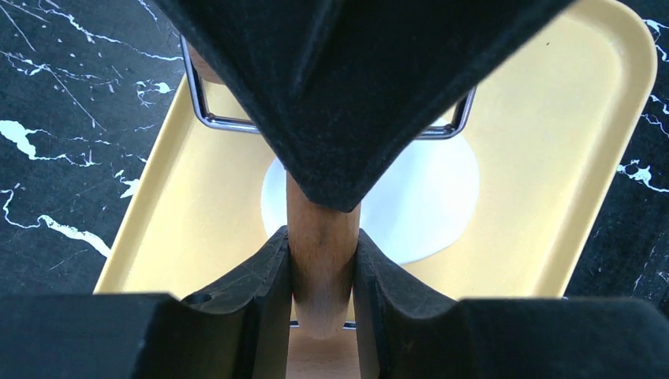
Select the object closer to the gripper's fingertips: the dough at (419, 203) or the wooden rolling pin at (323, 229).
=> wooden rolling pin
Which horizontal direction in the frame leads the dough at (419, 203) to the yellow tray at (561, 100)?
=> right
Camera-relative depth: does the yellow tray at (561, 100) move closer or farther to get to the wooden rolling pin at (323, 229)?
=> closer
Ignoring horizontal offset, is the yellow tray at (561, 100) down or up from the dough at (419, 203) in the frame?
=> up
